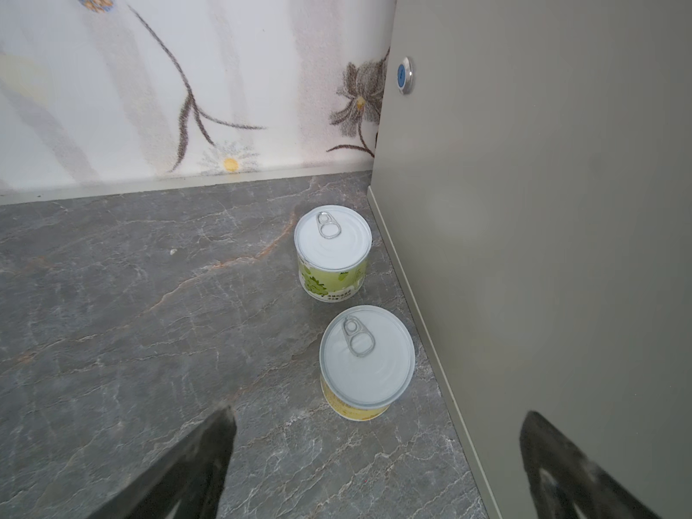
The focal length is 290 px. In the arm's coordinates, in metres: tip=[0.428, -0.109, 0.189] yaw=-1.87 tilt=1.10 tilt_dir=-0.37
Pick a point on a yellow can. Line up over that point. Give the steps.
Yellow can: pixel (366, 360)
Spot straight below the gripper: (343, 458)
Offset right in the image ≈ 0.012 m
Offset up in the image ≈ 0.057 m
Image right, in the arm's axes = (cos(yaw), sin(yaw)) = (cos(-1.87), sin(-1.87)) = (-0.295, -0.956)
Image up, in the arm's axes = (-sin(yaw), cos(yaw)) = (0.956, -0.295)
Move = offset right · image right + offset up · image up = 0.012 · (-0.295, -0.956) + 0.057 · (0.956, -0.295) = (0.051, -0.028) m
New position = tip + move = (0.428, -0.109) + (0.051, -0.028) = (0.479, -0.137) m
Length of the move = √(0.051² + (-0.028)²) = 0.058 m
Lined up to begin with (within 0.02 m)? 0.058 ≥ 0.02, so no
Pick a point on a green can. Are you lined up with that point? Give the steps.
Green can: pixel (332, 251)
Spot straight below the gripper: (343, 458)
Offset right in the image ≈ -0.022 m
Offset up in the image ≈ 0.151 m
Image right, in the arm's axes = (cos(yaw), sin(yaw)) = (cos(-1.87), sin(-1.87)) = (-0.295, -0.956)
Image up, in the arm's axes = (-sin(yaw), cos(yaw)) = (0.956, -0.295)
Move = offset right · image right + offset up · image up = -0.022 · (-0.295, -0.956) + 0.151 · (0.956, -0.295) = (0.151, -0.024) m
New position = tip + move = (0.428, -0.109) + (0.151, -0.024) = (0.579, -0.133) m
Length of the move = √(0.151² + (-0.024)²) = 0.153 m
Lined up (within 0.02 m)? 0.153 ≥ 0.02, so no
